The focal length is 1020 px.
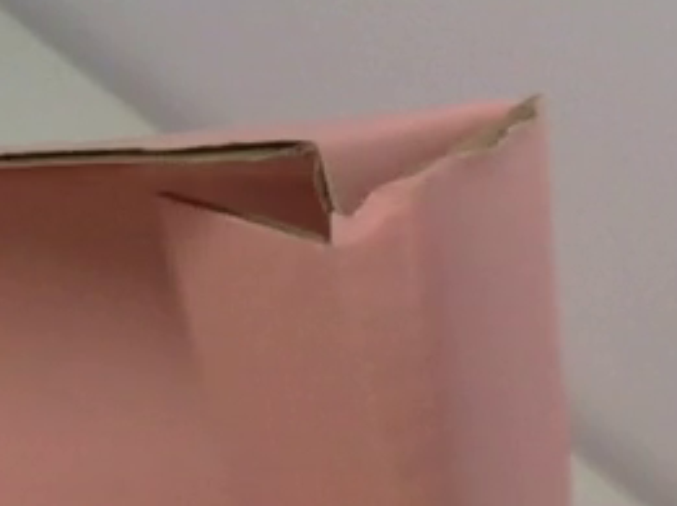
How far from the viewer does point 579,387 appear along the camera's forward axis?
58.3cm

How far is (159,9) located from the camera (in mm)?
677

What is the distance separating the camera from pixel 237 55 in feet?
2.134

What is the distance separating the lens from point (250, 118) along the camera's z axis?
662mm

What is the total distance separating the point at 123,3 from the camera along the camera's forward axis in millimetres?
693

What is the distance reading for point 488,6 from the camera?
538 mm

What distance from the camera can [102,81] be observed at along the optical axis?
709mm

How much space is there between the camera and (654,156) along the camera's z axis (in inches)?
20.07
